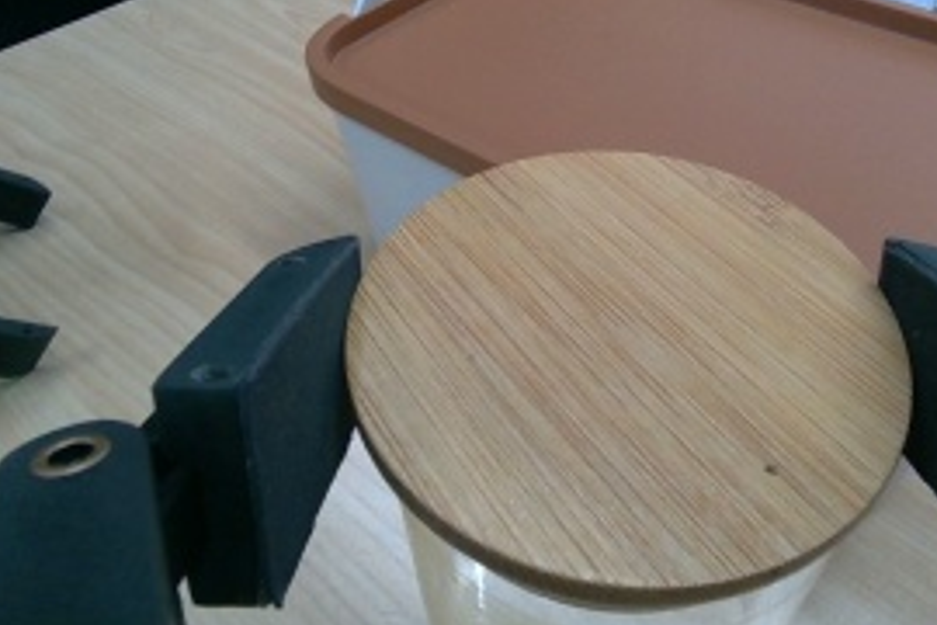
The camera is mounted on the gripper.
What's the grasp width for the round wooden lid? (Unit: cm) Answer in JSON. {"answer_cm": 5.5}
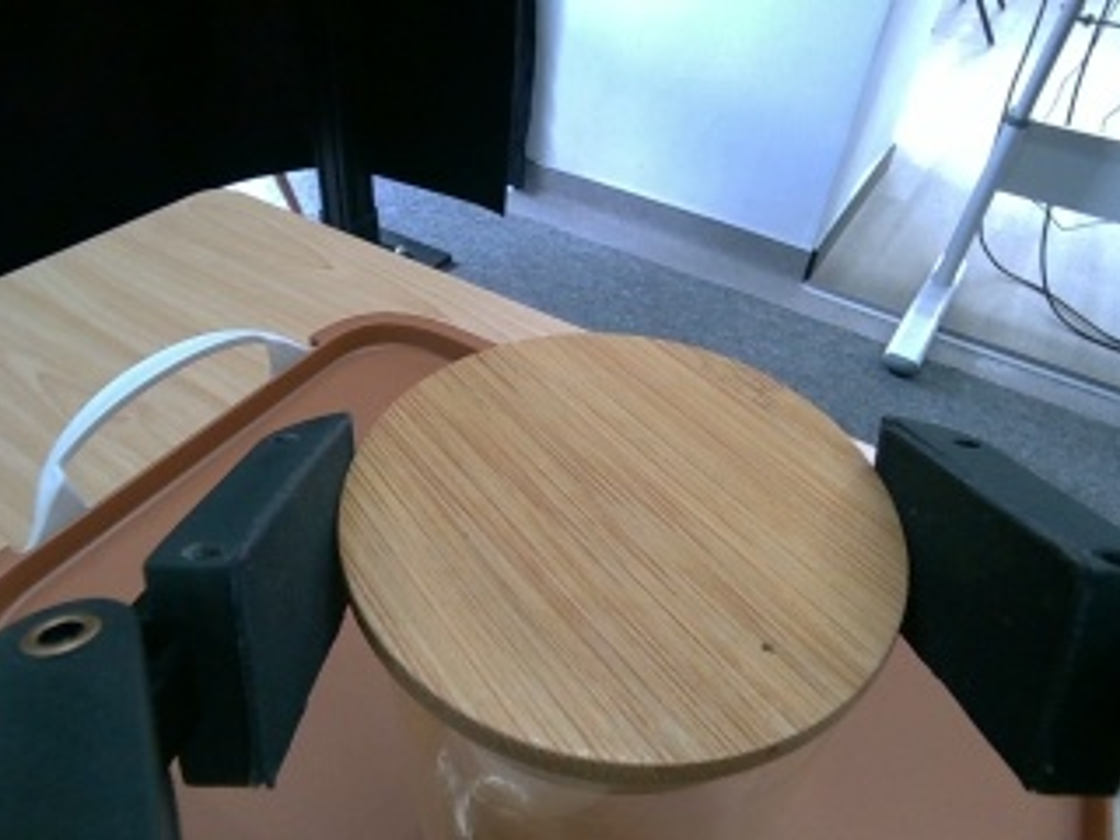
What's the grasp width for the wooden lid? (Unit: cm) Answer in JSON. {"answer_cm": 5.5}
